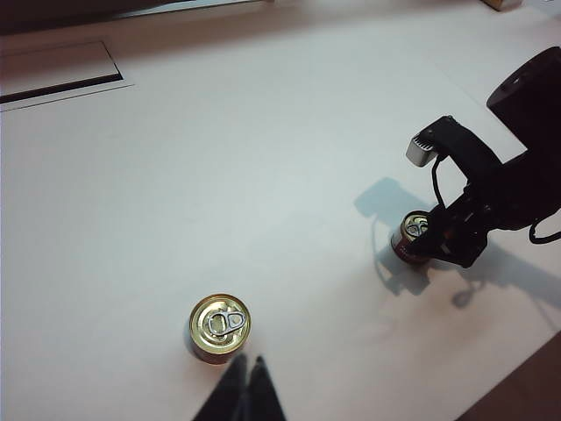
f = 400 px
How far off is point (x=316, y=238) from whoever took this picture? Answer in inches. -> 18.6 inches.
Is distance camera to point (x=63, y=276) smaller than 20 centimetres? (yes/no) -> No.
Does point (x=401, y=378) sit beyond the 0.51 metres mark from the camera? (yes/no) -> No.
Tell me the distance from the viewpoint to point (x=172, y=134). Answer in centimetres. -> 52.2 centimetres.
